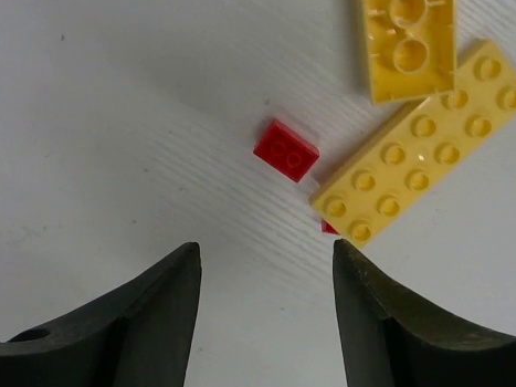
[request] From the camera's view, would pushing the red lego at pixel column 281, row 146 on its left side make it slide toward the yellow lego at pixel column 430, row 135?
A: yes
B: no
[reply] A
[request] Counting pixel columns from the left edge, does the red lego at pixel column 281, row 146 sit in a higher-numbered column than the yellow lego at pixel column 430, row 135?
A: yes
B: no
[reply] B
